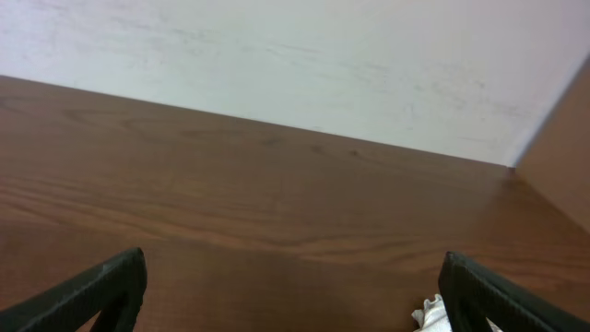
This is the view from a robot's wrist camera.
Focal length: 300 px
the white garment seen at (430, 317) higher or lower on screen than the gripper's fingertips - lower
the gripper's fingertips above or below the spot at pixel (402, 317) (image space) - above
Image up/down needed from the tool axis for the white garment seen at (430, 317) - down
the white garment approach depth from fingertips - 10 centimeters
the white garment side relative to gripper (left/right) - right
